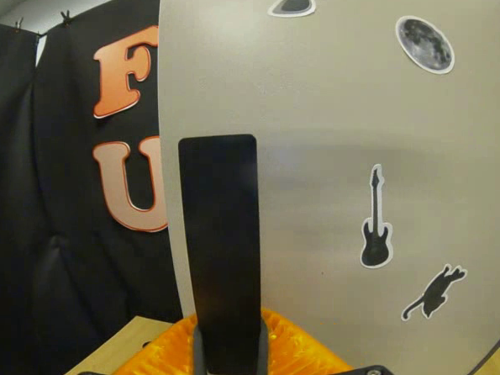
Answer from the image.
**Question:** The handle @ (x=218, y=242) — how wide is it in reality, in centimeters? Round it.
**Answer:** 3 cm.

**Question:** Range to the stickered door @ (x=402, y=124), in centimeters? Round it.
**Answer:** 13 cm.

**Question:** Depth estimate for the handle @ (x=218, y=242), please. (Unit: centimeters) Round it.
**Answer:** 12 cm.

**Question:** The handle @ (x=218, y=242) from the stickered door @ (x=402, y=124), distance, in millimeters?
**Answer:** 133 mm.

